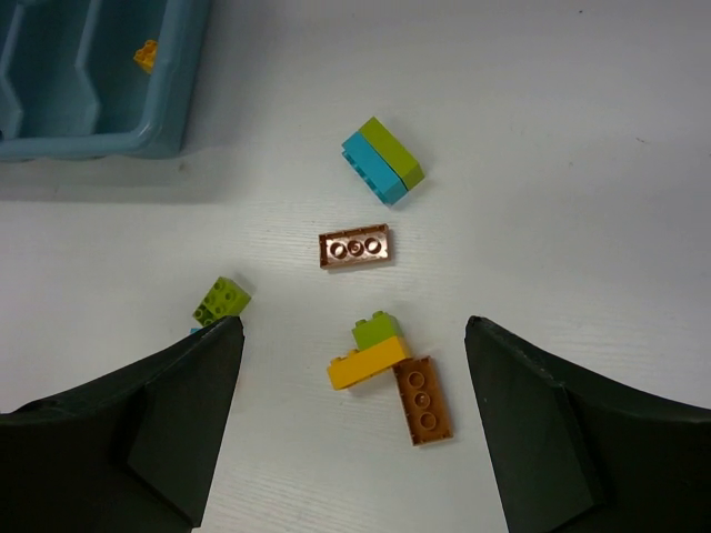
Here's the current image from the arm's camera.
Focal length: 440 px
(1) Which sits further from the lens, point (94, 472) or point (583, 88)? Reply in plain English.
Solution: Of point (583, 88) and point (94, 472), the camera is farther from point (583, 88).
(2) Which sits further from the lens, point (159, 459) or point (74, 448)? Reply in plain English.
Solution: Of point (74, 448) and point (159, 459), the camera is farther from point (159, 459).
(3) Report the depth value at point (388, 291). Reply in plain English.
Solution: In camera coordinates, point (388, 291) has a depth of 37.7cm.
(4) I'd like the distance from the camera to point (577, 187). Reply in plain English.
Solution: In this image, the depth of point (577, 187) is roughly 34.5cm.
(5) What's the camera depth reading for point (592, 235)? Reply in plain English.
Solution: In camera coordinates, point (592, 235) has a depth of 33.5cm.
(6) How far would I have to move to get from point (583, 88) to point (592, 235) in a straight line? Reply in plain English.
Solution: The distance from point (583, 88) to point (592, 235) is 12.7cm.
